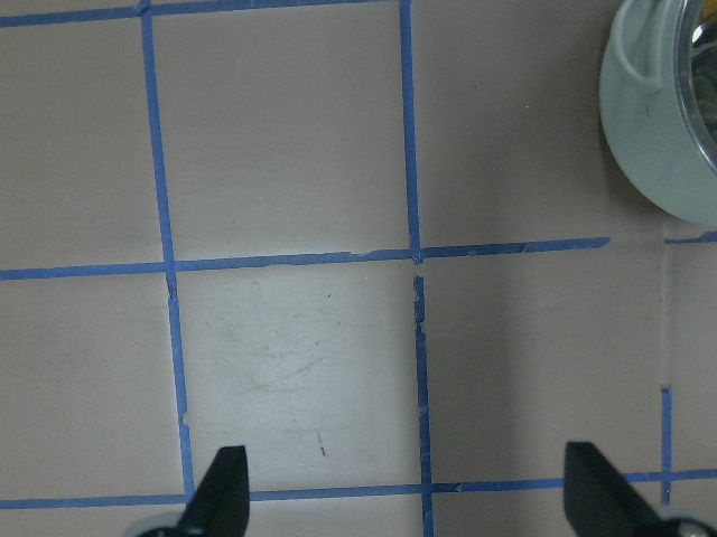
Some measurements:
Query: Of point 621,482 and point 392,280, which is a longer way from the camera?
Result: Point 392,280 is further.
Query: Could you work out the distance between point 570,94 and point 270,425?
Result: About 16.9 inches, straight-line.
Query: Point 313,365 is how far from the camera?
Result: It's 20.1 inches away.
